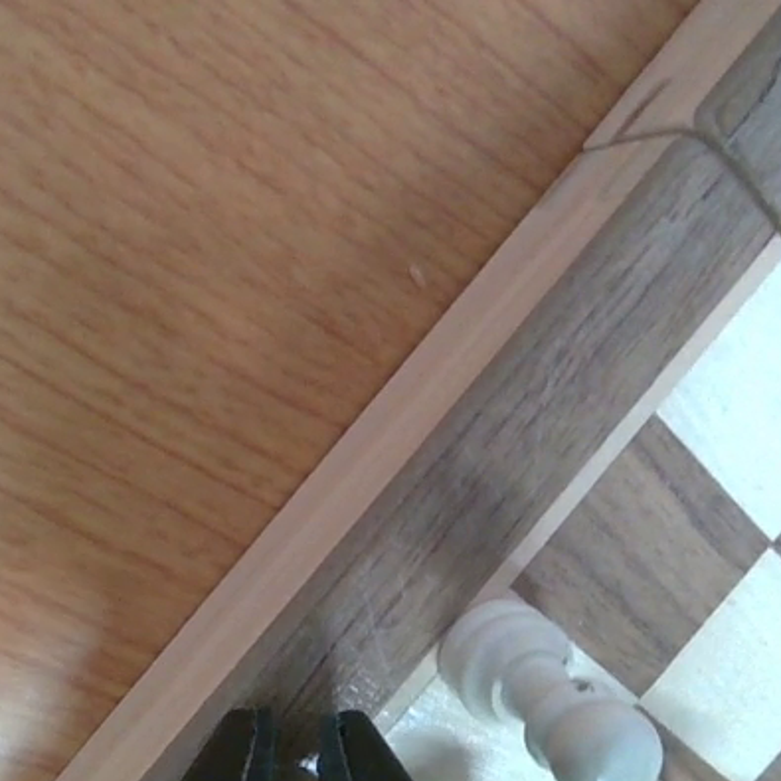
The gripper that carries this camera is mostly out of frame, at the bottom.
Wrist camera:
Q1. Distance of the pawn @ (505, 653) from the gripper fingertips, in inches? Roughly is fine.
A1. 1 inch

